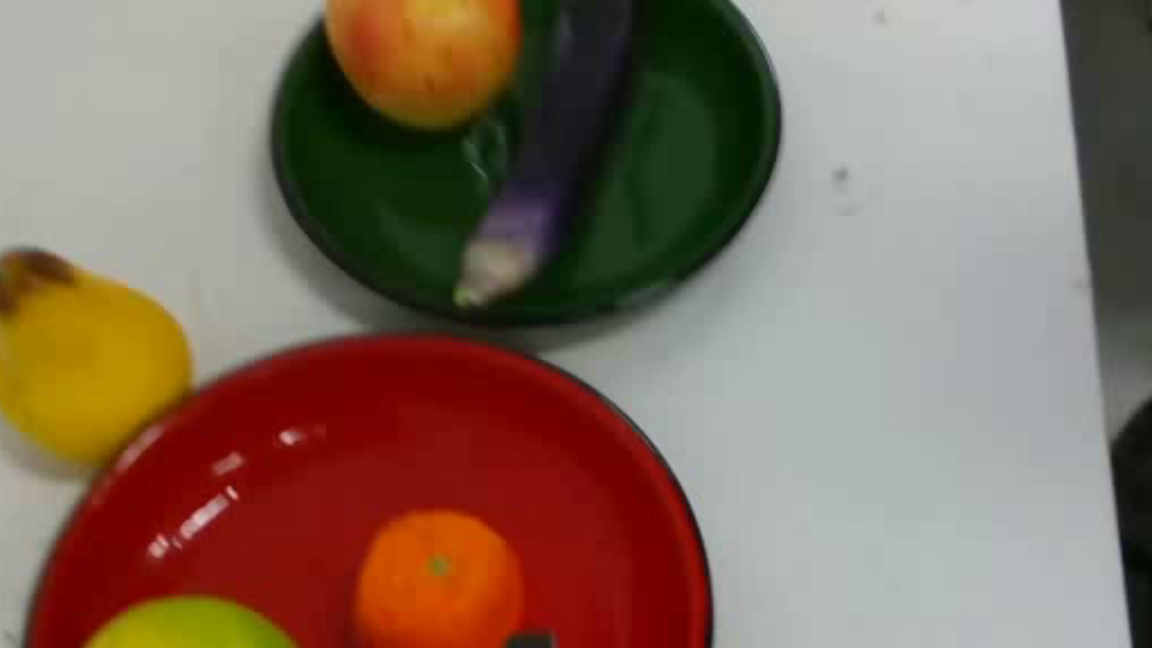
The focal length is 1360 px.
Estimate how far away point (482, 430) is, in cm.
54.2
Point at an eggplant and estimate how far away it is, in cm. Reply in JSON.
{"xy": [520, 235], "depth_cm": 55.8}
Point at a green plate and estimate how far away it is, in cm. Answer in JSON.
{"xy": [390, 199], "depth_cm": 61.0}
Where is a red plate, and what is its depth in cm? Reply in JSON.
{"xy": [250, 498], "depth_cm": 54.0}
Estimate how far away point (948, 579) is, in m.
0.535
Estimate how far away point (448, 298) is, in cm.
57.2
